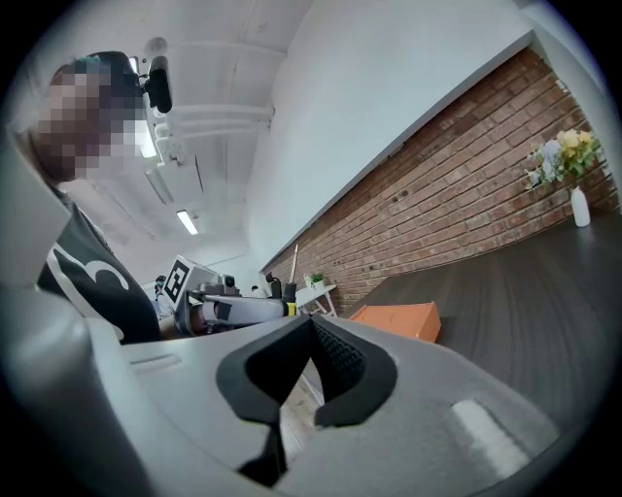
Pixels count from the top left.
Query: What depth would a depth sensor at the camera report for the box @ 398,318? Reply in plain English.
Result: Measured from the camera, the box @ 398,318 is 33 centimetres away.
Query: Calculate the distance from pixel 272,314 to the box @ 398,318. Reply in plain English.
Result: The box @ 398,318 lies at a distance from pixel 272,314 of about 34 centimetres.
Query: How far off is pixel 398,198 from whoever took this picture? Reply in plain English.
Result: The distance between the lens and pixel 398,198 is 75 centimetres.
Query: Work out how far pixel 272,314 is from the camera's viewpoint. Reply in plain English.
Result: Pixel 272,314 sits 15 centimetres from the camera.
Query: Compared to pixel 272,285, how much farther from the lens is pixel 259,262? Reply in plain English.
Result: Seen from the camera, pixel 259,262 lies further off than pixel 272,285 by about 132 centimetres.
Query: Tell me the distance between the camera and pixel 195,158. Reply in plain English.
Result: The photo places pixel 195,158 at a depth of 150 centimetres.
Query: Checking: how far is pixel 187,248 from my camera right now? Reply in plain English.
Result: In this image, the depth of pixel 187,248 is roughly 365 centimetres.
